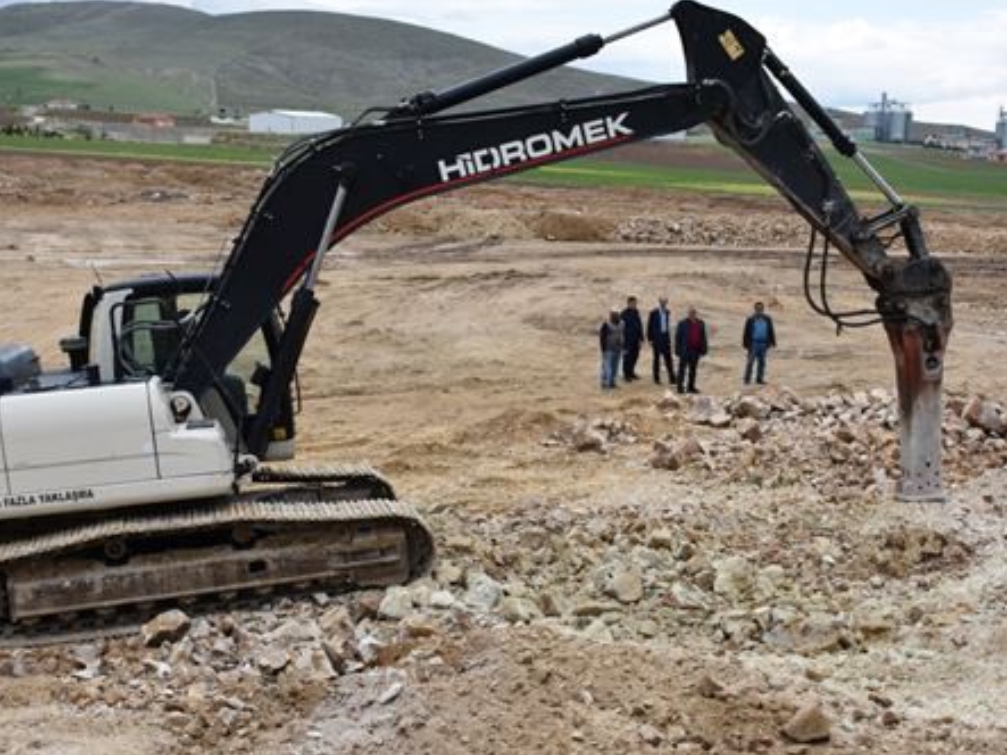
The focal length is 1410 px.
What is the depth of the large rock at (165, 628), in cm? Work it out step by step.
Edges: (141, 637), (189, 618)
Real size ≈ 39.2 cm
Size in the image = √((189 − 141)² + (637 − 618)²) = 52 px
Depth = focal length × real size ÷ size in the image = 1410 × 39.2 ÷ 52 = 1062.9 cm
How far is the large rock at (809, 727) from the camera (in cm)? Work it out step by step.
Edges: (781, 727), (831, 727)
Real size ≈ 29.0 cm
Size in the image = 831 − 781 = 50 px
Depth = focal length × real size ÷ size in the image = 1410 × 29.0 ÷ 50 = 817.8 cm
